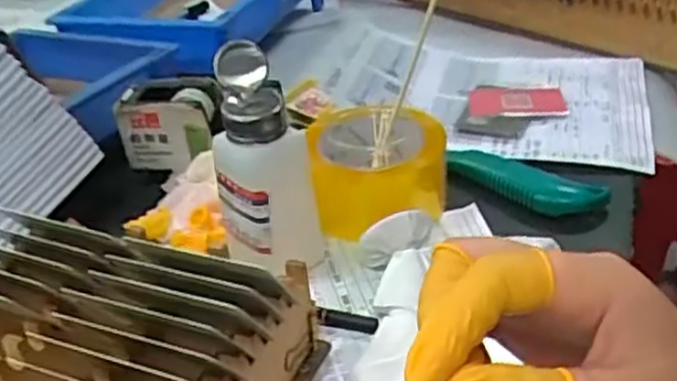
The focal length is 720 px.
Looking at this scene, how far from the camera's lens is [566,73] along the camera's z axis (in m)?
0.713

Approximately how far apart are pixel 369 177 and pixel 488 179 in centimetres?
10.3

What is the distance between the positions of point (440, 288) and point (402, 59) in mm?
528

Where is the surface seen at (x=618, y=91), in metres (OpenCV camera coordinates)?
(0.264, -0.094, 0.682)

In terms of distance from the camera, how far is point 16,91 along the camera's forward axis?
0.510 m

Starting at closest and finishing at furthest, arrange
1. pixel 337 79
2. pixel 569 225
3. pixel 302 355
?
1. pixel 302 355
2. pixel 569 225
3. pixel 337 79

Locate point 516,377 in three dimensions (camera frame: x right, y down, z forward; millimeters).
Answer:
(55, 58, 223)

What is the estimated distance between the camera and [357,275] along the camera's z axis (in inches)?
19.39

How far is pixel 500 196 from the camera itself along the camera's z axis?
0.540m

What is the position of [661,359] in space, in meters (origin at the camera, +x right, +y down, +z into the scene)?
(0.104, 0.054, 0.232)

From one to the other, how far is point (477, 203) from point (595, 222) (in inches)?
3.35

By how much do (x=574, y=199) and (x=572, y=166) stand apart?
4.4cm

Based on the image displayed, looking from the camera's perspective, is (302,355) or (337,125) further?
(337,125)

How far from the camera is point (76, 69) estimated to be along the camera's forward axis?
678mm

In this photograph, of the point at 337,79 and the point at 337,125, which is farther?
the point at 337,79

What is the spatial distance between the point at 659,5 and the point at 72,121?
58.8 cm

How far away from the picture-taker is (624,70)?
71.3 cm

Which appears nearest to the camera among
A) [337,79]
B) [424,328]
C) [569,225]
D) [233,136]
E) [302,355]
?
[424,328]

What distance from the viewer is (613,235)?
533 mm

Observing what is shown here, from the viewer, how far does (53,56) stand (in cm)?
67.7

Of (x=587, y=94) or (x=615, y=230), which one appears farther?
(x=587, y=94)

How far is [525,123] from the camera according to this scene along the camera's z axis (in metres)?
0.636

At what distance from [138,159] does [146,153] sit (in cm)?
1.0
